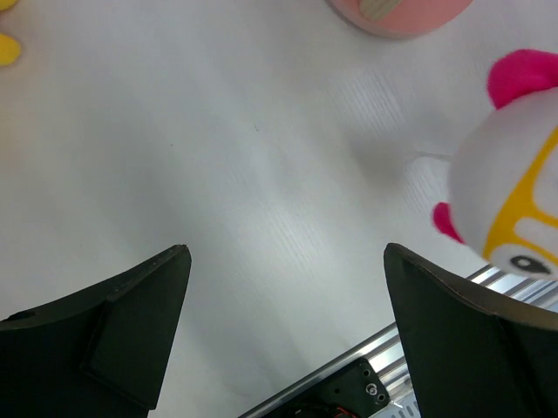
Question: At what distance from the camera does the spot at (56, 293) appear?
Answer: 34.5 cm

Question: At what distance from the camera does the spot at (411, 126) appear?
Answer: 36.4 cm

Question: At what distance from the camera does the spot at (144, 129) appear?
Answer: 33.0 cm

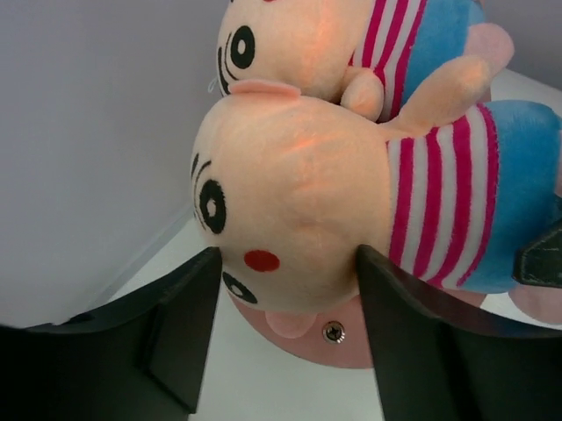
Question: At what distance from the camera does the spot at (97, 98) appear?
Answer: 42.7 cm

Question: At what distance from the camera does the spot at (440, 147) appear?
Answer: 14.5 cm

Question: At what distance from the camera does the spot at (430, 30) appear?
Answer: 18.0 cm

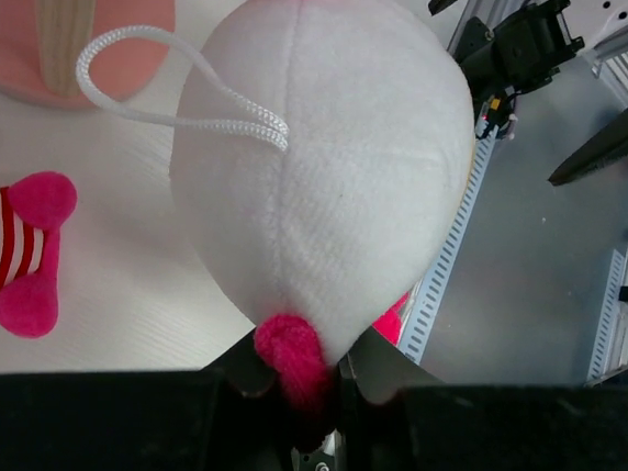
Question: At what distance from the camera does the spot at (146, 336) appear?
Answer: 36.0 cm

Question: At what distance from the camera does the spot at (62, 273) appear?
Answer: 33.3 cm

Question: At what distance from the camera does the spot at (222, 276) appear?
Answer: 9.2 cm

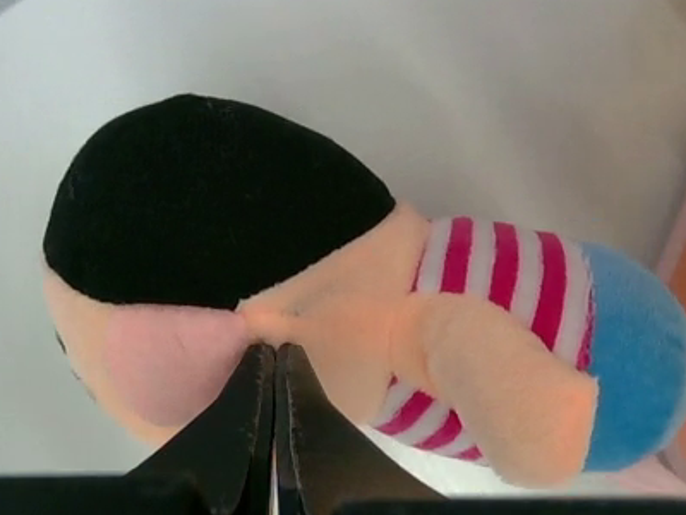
Question: At what distance from the camera does the spot at (357, 369) appear?
Answer: 15.7 cm

Question: At what distance from the camera does the spot at (88, 249) appear?
Answer: 15.2 cm

Question: At what distance from the camera does the spot at (637, 445) appear?
Answer: 16.2 cm

